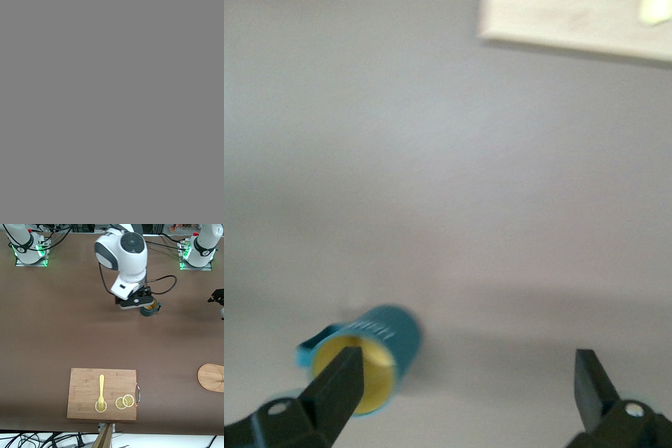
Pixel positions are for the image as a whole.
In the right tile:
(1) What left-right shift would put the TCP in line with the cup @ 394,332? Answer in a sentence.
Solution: The lateral shift required before the jaws line up with the cup @ 394,332 is 3.5 inches left.
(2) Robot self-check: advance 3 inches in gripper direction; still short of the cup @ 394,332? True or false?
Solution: True.
